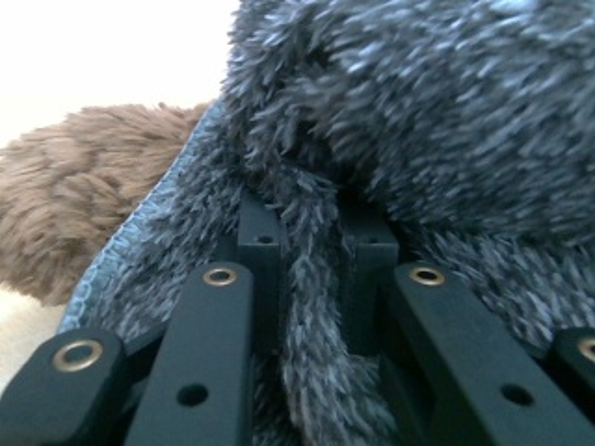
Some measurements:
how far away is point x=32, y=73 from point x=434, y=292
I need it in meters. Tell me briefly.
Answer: The distance separating point x=434, y=292 and point x=32, y=73 is roughly 0.276 m.
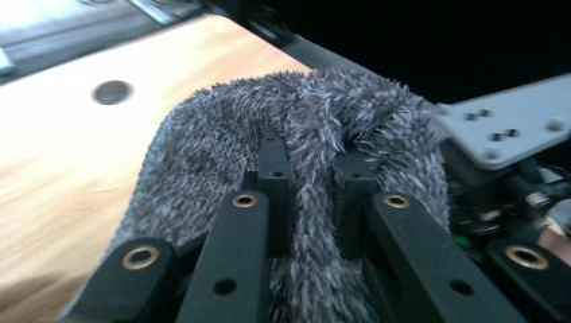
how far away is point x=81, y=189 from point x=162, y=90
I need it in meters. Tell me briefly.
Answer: The distance separating point x=162, y=90 and point x=81, y=189 is roughly 0.163 m.
